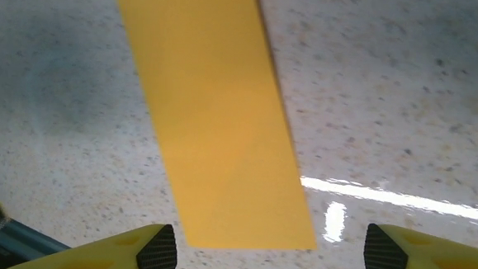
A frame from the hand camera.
The lateral shift required before the jaws line up with the paper at column 210, row 92 is 0.034 m left.
The forward offset of the paper at column 210, row 92 from the gripper's fingertips along the gripper's axis is 0.111 m.
